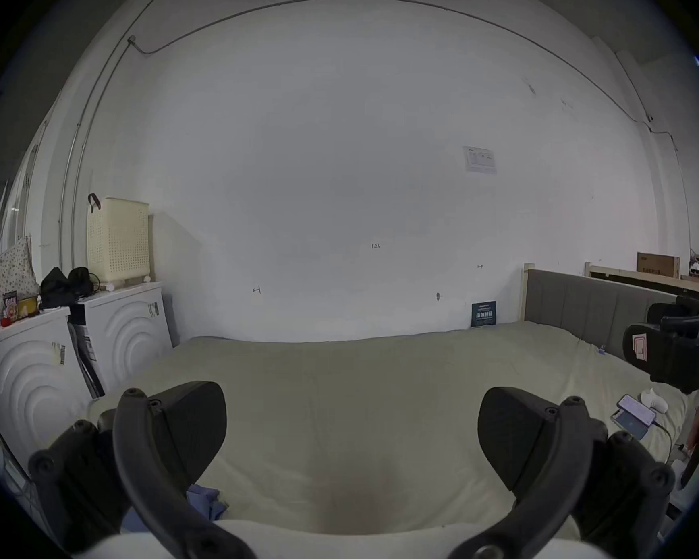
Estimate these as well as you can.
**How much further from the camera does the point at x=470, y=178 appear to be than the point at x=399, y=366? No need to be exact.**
288 mm.

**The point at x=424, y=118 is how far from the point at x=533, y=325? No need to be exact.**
1305 mm.

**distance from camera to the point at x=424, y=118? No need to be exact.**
1048 mm.

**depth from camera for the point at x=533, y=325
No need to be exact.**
963 mm.

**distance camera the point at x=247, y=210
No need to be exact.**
1105 mm.

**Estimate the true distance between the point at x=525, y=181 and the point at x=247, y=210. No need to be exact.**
1683 mm.

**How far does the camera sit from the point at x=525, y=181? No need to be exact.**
1086 mm.

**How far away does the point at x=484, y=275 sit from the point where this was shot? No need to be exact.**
1155 mm.

